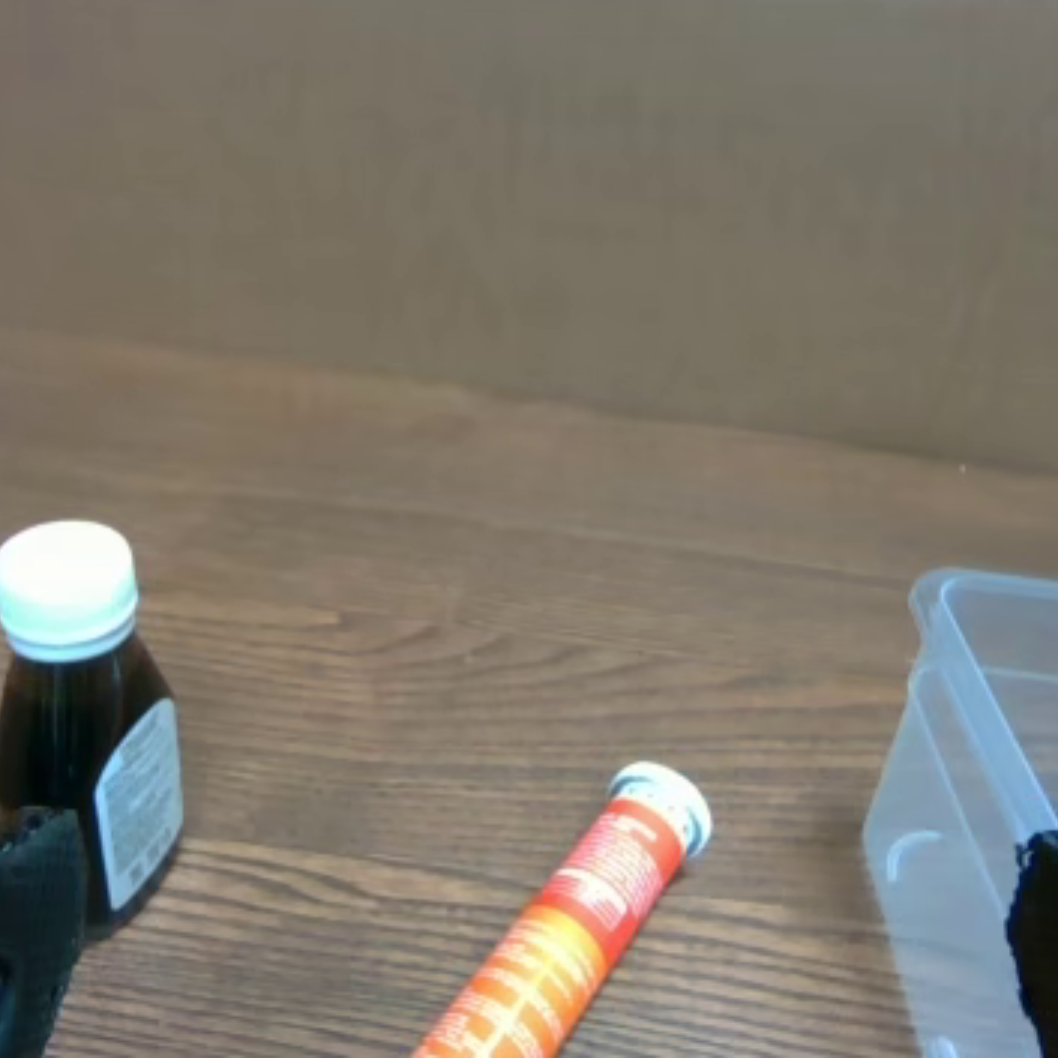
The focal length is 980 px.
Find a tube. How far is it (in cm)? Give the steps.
Pixel: (558, 939)
Edge pixels: (528, 902), (614, 966)
Size in pixels = sqrt((614 - 528)^2 + (966 - 902)^2) = 107 px
Physical size ≈ 2.8 cm
Depth = focal length * physical size / size in pixels = 980 * 2.8 / 107 = 25.6 cm
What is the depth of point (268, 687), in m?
0.354
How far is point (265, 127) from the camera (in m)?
0.546
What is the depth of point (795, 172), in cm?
54.2
